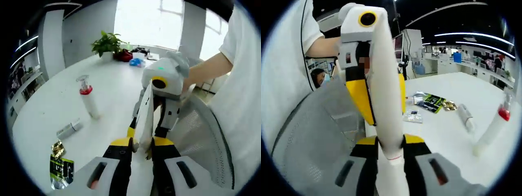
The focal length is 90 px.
how far away is the small silver tube at x=69, y=128 from the camera in this shot
a: 21.5 centimeters b: 77.7 centimeters c: 40.9 centimeters
a

For the potted plant at x=107, y=44 and the surface at x=147, y=81, which is farther from the camera?
a: the surface at x=147, y=81 b: the potted plant at x=107, y=44
b

Length of the straight line joining the surface at x=137, y=94 and the long white tube at x=146, y=110?
a: 13.3 centimeters b: 21.6 centimeters c: 34.9 centimeters d: 56.4 centimeters
c

What's nearer the camera in this picture, the surface at x=137, y=94 or the long white tube at x=146, y=110?
a: the long white tube at x=146, y=110 b: the surface at x=137, y=94
a

Does the camera see the surface at x=89, y=158 at a greater distance than the surface at x=175, y=100?
a: No b: Yes
b

Give me the depth of the surface at x=101, y=63.
a: 51.0 centimeters b: 84.2 centimeters
b

Estimate depth: the surface at x=112, y=72.
a: 64.2 centimeters b: 114.9 centimeters c: 205.8 centimeters
a

